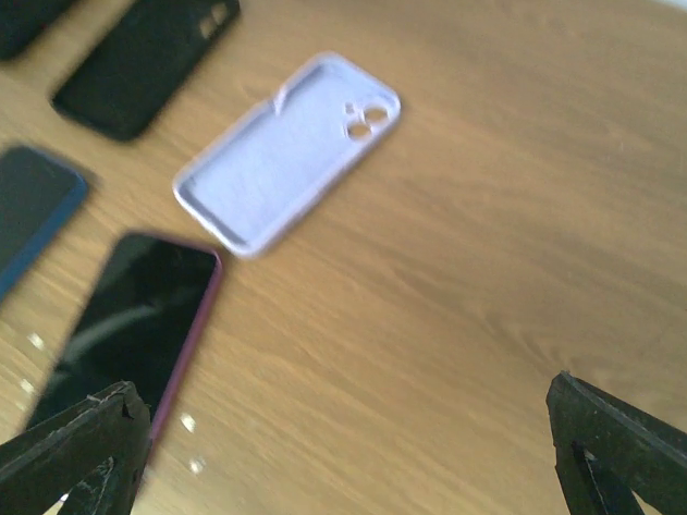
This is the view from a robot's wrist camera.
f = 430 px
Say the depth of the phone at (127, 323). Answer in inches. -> 9.6 in
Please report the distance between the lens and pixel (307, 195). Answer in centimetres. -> 27.1 cm
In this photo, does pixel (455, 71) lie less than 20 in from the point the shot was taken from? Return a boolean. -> true
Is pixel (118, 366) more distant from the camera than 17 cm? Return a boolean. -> true
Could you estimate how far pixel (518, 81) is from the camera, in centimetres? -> 30.3 cm
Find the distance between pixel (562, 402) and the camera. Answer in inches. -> 3.5 in
